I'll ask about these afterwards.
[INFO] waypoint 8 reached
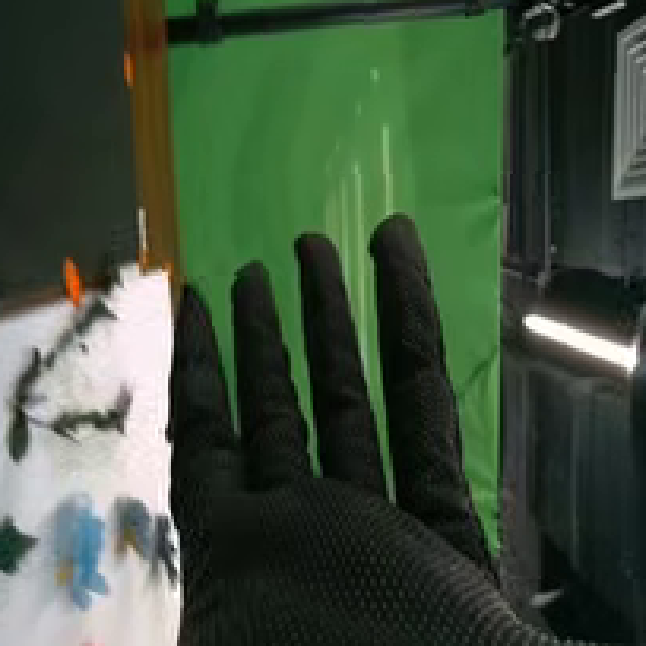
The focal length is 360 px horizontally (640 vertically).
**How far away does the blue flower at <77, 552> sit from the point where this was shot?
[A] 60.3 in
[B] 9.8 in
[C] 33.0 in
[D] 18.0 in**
[B] 9.8 in

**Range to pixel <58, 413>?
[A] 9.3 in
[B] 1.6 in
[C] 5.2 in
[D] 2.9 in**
[A] 9.3 in

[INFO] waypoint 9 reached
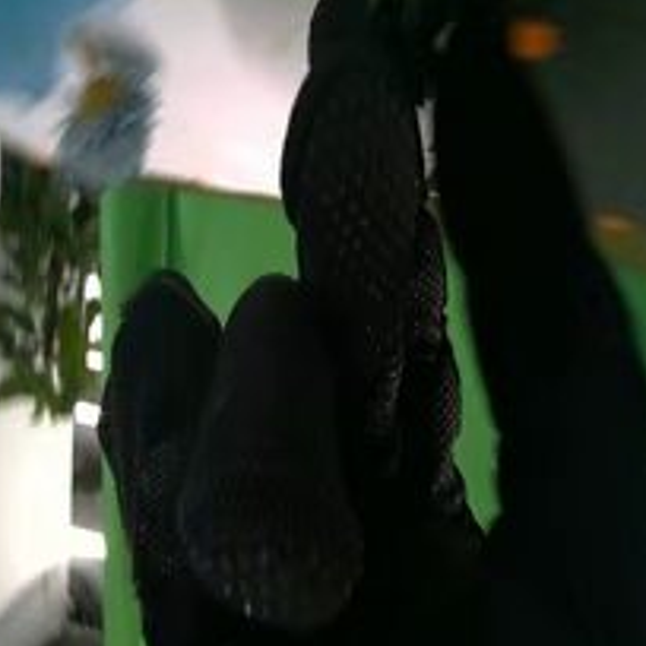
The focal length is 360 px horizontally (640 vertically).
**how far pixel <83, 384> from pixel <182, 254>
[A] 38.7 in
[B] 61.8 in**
[B] 61.8 in

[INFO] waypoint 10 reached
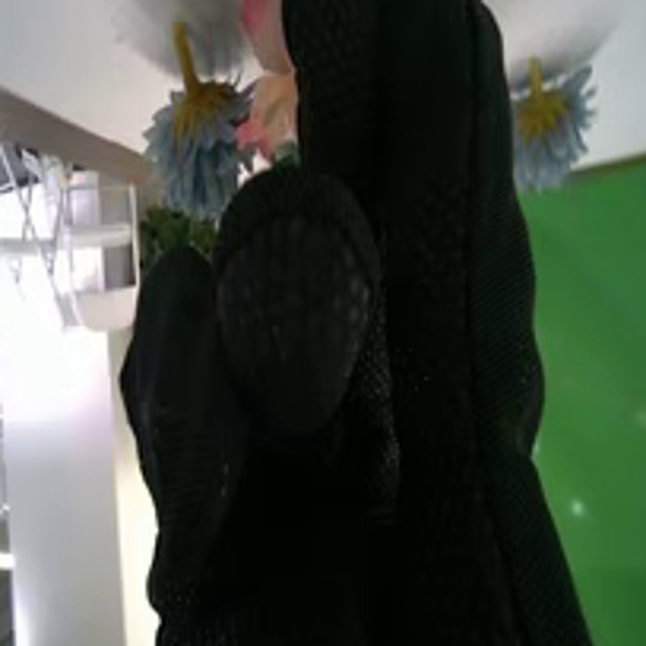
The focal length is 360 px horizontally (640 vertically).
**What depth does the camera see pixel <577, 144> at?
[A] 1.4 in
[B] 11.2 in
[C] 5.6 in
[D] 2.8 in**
[C] 5.6 in

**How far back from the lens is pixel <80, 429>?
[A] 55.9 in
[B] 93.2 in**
[B] 93.2 in

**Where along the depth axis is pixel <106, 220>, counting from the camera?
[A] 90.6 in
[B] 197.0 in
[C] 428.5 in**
[A] 90.6 in

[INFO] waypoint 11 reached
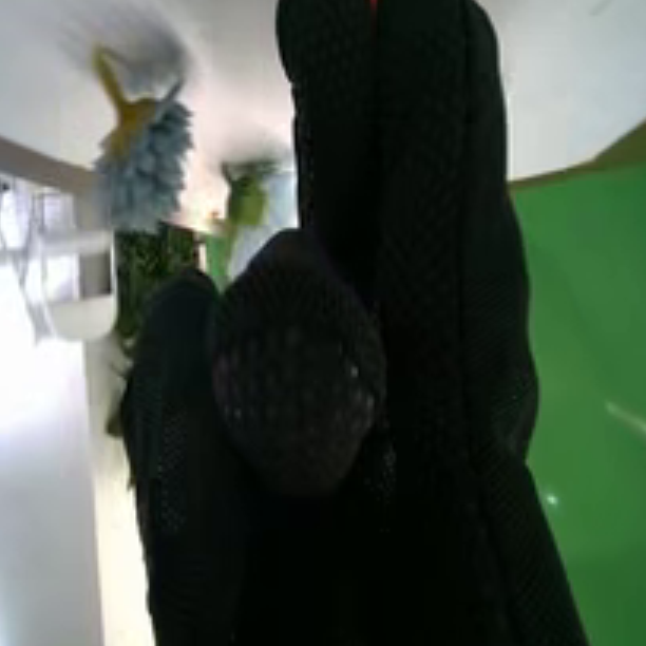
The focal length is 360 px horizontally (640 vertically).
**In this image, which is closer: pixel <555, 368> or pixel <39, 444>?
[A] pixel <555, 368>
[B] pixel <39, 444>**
[A] pixel <555, 368>

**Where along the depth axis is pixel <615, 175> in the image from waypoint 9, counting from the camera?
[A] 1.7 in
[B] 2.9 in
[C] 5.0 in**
[C] 5.0 in

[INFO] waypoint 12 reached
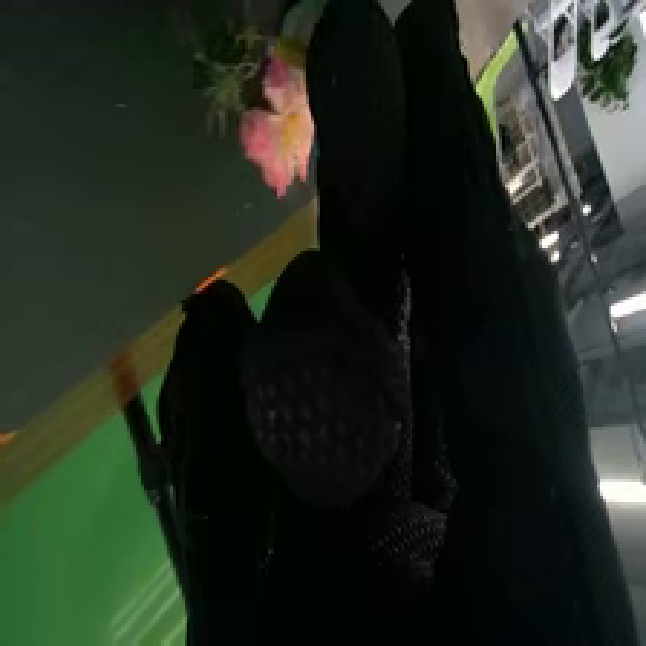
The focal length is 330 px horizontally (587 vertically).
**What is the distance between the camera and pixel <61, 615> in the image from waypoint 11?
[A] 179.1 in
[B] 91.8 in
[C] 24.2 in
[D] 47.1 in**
[B] 91.8 in

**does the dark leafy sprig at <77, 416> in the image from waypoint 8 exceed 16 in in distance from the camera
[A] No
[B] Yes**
[A] No

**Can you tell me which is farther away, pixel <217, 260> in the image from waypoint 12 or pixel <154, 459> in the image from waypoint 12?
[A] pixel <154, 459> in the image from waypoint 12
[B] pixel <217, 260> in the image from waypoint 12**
[A] pixel <154, 459> in the image from waypoint 12

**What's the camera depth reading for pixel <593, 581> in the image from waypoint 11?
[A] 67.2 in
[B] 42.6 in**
[B] 42.6 in

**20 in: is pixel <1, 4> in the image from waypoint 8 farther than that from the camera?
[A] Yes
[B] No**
[B] No

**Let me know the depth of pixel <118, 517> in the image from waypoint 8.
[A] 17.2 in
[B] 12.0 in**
[B] 12.0 in

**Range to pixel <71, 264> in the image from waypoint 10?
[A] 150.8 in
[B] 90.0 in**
[B] 90.0 in

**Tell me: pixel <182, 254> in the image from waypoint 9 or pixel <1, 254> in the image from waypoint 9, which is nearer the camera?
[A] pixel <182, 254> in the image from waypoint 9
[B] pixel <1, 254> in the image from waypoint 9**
[A] pixel <182, 254> in the image from waypoint 9

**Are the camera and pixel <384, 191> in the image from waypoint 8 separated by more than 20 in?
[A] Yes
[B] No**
[A] Yes

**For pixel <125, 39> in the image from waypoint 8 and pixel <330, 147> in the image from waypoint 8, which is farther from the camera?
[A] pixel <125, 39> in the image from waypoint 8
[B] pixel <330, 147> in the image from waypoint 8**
[B] pixel <330, 147> in the image from waypoint 8

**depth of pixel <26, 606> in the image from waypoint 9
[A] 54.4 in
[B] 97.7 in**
[B] 97.7 in

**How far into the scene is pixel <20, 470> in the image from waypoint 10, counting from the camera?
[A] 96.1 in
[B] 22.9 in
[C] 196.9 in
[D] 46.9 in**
[A] 96.1 in

